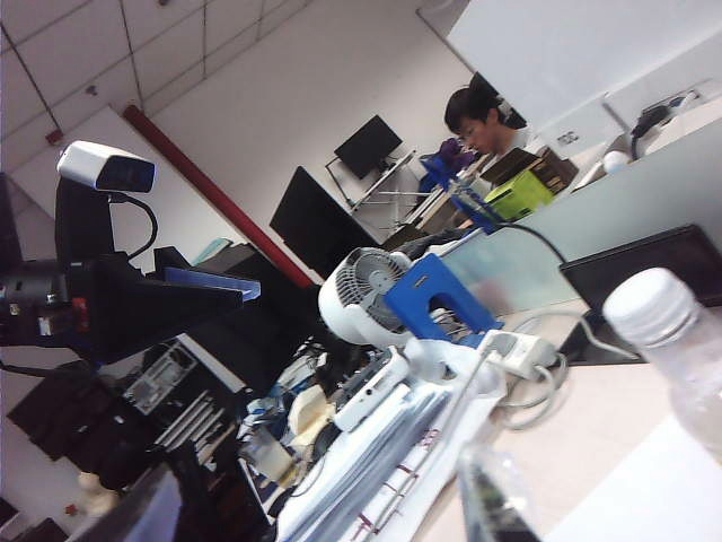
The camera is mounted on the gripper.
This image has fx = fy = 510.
The side of the gripper that the bottle at (652, 309) is on is the right.
Depth-wise, along the approach, the bottle at (652, 309) lies in front of the fingers by 154 millimetres.
